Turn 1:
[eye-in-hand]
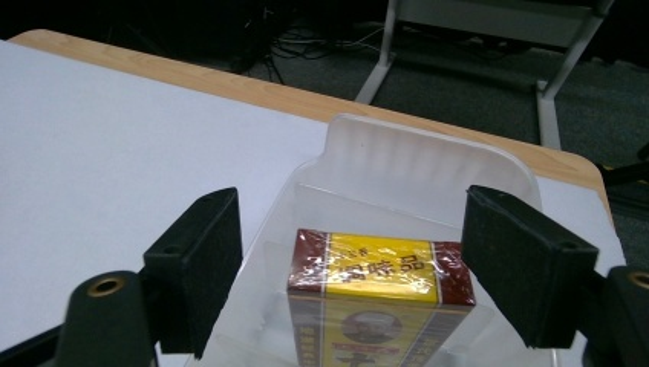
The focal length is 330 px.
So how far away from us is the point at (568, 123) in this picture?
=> 1.45m
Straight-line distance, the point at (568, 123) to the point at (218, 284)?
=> 1.79m
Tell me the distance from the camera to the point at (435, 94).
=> 1.54m
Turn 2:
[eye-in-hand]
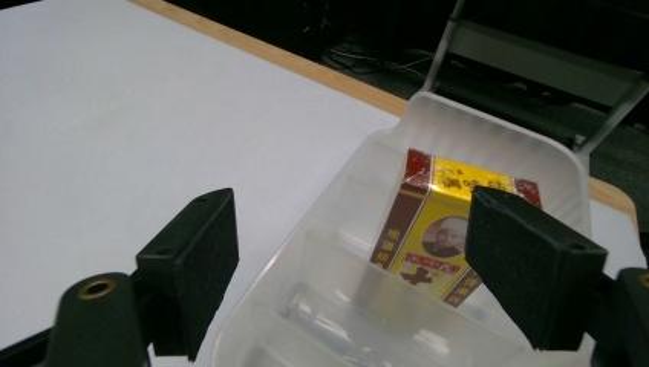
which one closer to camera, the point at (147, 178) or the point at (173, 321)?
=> The point at (173, 321)
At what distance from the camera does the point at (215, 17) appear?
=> 1.47m
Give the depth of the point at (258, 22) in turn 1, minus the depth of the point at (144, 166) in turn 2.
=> 1.32m
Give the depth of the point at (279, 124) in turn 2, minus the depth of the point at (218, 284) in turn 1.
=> 0.28m
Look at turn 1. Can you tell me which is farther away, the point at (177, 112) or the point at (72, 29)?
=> The point at (72, 29)
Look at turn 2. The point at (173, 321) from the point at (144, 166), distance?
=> 0.27m
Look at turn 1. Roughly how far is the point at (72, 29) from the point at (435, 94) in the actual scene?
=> 1.48m
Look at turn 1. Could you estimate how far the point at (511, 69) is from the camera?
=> 1.72m
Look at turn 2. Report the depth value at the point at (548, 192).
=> 0.24m
